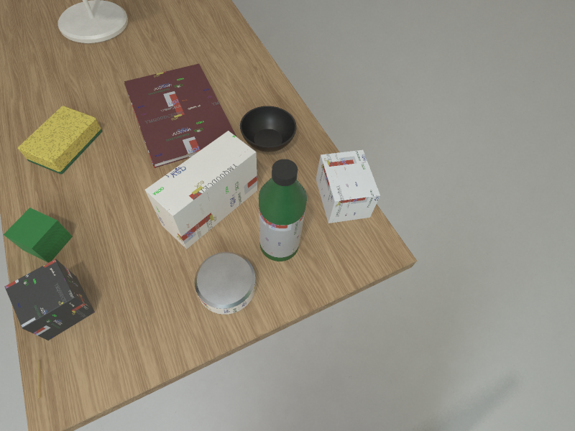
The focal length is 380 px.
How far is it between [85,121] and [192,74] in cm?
23.2

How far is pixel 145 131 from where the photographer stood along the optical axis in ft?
2.260

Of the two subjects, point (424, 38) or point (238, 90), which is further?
point (424, 38)

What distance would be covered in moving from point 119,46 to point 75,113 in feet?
0.805

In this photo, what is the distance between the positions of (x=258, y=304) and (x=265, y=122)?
0.351m

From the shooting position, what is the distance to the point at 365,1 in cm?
207.2

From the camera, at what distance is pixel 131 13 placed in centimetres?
89.1

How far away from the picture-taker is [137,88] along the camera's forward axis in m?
0.746

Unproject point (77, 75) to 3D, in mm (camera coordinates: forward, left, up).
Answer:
(771, 432, 287)

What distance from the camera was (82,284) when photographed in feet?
1.792

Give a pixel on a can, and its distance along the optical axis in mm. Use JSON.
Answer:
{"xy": [225, 282], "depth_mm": 522}

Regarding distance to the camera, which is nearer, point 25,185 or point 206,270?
point 206,270

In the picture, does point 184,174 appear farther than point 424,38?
No

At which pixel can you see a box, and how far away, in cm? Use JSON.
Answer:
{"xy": [346, 186], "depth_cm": 57.7}

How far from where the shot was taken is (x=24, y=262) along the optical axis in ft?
1.833

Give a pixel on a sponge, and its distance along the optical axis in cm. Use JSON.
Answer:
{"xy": [60, 139], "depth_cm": 63.8}

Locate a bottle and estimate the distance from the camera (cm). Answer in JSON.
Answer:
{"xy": [281, 212], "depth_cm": 46.2}

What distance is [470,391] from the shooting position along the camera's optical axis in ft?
3.490

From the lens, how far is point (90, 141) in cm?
67.7

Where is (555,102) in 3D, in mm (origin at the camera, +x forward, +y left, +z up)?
(1719, -1227, 519)

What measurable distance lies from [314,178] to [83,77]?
1.723ft
